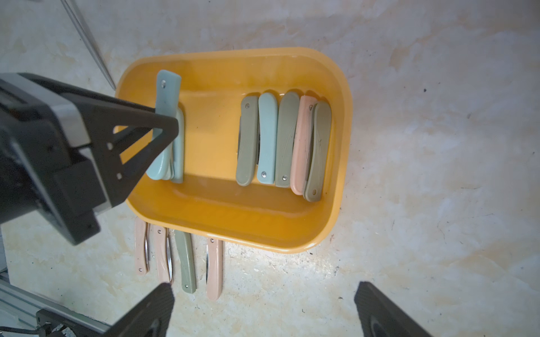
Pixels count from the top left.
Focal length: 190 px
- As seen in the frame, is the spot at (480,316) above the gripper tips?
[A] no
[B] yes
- A
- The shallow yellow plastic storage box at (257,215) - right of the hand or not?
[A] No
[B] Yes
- A
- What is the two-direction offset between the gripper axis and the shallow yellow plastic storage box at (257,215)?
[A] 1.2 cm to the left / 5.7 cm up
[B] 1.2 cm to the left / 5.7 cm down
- B
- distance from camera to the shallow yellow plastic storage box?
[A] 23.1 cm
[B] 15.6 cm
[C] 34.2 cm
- A
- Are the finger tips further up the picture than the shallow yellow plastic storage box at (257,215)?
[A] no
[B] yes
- A
